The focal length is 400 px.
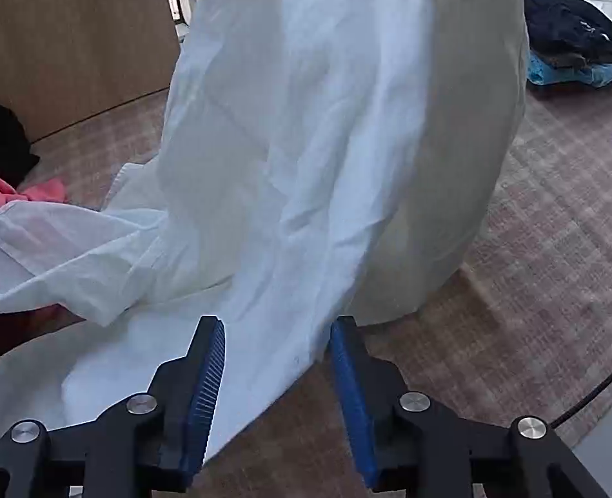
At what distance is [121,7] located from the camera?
1.183ft

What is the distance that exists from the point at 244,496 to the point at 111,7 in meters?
0.492

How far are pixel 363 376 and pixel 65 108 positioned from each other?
0.482 metres

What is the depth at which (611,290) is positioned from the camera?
28.5cm

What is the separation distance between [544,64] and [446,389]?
1.357 ft

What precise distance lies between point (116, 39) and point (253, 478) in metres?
0.464

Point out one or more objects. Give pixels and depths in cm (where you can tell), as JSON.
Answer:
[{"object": "white shirt", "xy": [347, 75]}, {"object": "checked mat", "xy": [572, 205], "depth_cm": 34.2}]

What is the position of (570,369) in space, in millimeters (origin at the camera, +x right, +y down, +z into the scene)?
(205, 96, 247)

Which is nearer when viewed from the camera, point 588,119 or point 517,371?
point 517,371

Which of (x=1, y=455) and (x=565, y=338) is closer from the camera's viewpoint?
(x=1, y=455)

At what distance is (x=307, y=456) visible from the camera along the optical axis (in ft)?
0.741

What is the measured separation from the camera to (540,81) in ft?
1.377

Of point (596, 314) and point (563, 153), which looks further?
point (563, 153)

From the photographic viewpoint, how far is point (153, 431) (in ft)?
0.222

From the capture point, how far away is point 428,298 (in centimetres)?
28.8

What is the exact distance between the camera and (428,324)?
27.6cm

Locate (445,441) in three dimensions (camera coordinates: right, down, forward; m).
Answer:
(0.027, 0.037, 0.066)

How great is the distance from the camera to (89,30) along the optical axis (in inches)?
14.14
